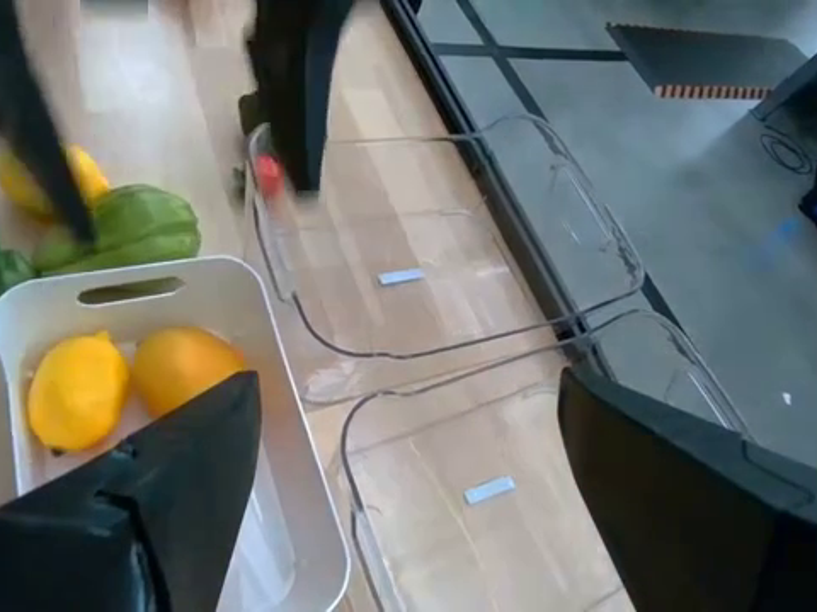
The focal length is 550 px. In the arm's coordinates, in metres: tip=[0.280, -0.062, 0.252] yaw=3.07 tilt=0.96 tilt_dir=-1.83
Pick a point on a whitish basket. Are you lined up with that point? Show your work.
Whitish basket: pixel (290, 563)
Spot straight below the gripper: (253, 572)
Error right in the picture ≈ 0.021 m
Error up in the picture ≈ 0.005 m
Picture right, in the arm's axes = (cos(yaw), sin(yaw)) = (cos(3.07), sin(3.07)) = (-0.997, 0.072)
Picture up, in the arm's axes = (-sin(yaw), cos(yaw)) = (-0.072, -0.997)
Move = error right × picture right + error up × picture up = 0.021 × (-0.997, 0.072) + 0.005 × (-0.072, -0.997) = (-0.021, -0.003) m
New position = tip + move = (0.280, -0.062) + (-0.021, -0.003) = (0.259, -0.065) m
Distance to move = √((-0.021)² + (-0.003)²) = 0.021 m
Lined up (within 0.02 m)? 0.021 ≥ 0.02, so no
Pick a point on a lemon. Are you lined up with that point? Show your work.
Lemon: pixel (77, 391)
Spot straight below the gripper: (253, 572)
Error right in the picture ≈ -0.106 m
Error up in the picture ≈ 0.077 m
Picture right, in the arm's axes = (cos(yaw), sin(yaw)) = (cos(3.07), sin(3.07)) = (-0.997, 0.072)
Picture up, in the arm's axes = (-sin(yaw), cos(yaw)) = (-0.072, -0.997)
Move = error right × picture right + error up × picture up = -0.106 × (-0.997, 0.072) + 0.077 × (-0.072, -0.997) = (0.100, -0.084) m
New position = tip + move = (0.280, -0.062) + (0.100, -0.084) = (0.380, -0.146) m
Distance to move = √(0.100² + (-0.084)²) = 0.131 m
Lined up (within 0.02 m)? 0.131 ≥ 0.02, so no
